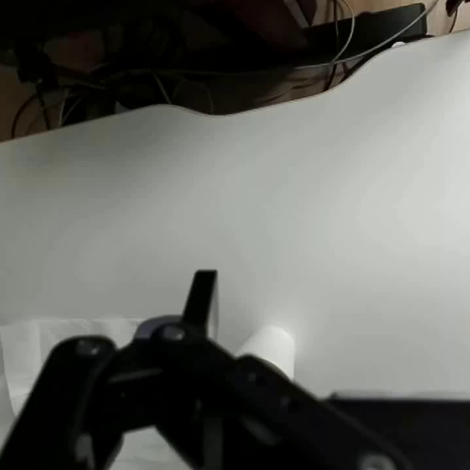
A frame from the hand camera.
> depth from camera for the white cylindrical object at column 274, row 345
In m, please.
0.531 metres
